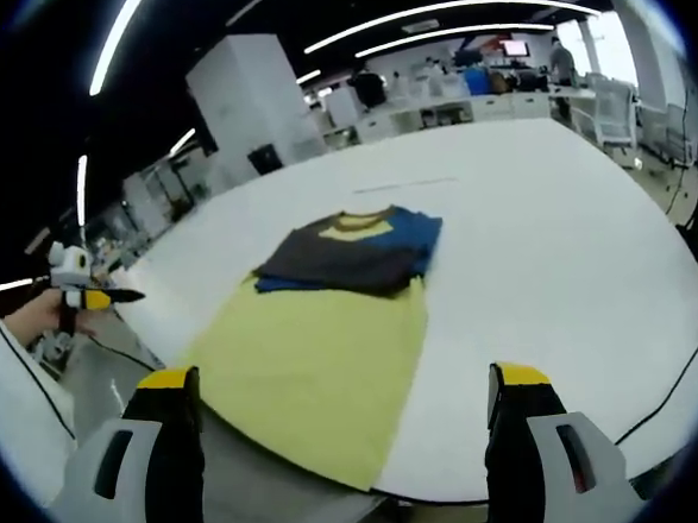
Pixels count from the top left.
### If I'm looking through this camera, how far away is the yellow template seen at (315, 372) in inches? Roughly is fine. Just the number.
10

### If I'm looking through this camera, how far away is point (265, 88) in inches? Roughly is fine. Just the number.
99

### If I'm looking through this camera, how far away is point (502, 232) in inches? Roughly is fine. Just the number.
13

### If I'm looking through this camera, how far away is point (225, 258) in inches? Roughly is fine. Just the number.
25

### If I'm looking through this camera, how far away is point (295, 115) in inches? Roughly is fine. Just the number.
116

